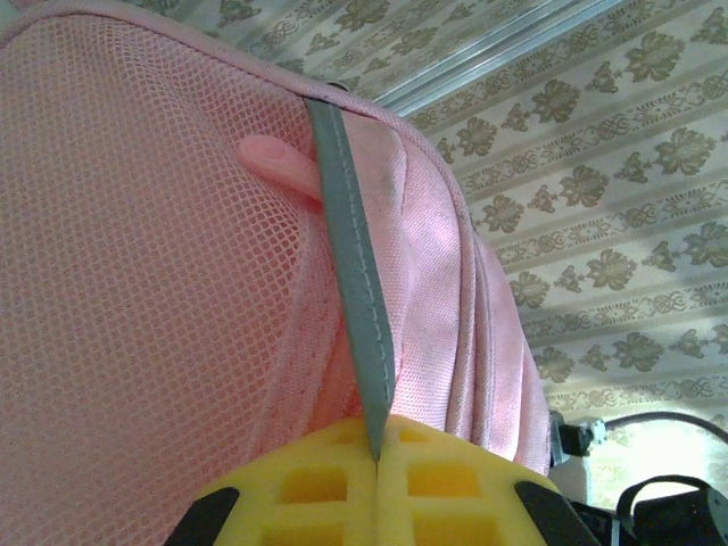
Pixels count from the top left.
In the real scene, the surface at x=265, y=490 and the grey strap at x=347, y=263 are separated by 3.9 centimetres, point to point.
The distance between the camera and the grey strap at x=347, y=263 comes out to 8.1 centimetres.
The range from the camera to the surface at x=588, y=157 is 68.8 centimetres.
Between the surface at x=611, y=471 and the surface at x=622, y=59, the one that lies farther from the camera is the surface at x=611, y=471.
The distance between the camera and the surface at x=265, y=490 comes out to 6.4 centimetres.
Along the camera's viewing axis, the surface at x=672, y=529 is 32.9 centimetres out.
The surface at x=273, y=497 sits 6.3 centimetres from the camera.
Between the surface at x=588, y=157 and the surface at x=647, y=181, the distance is 9.1 centimetres.
